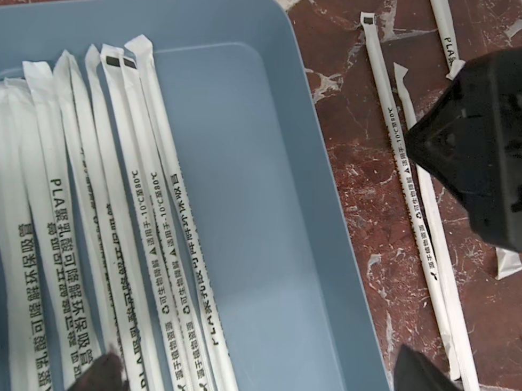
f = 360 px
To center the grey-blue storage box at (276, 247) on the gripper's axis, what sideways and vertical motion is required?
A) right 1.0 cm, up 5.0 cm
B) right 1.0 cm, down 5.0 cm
B)
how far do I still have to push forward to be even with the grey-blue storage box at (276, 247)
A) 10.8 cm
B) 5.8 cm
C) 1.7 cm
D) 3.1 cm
A)
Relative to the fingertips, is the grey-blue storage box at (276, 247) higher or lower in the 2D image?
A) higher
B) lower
A)
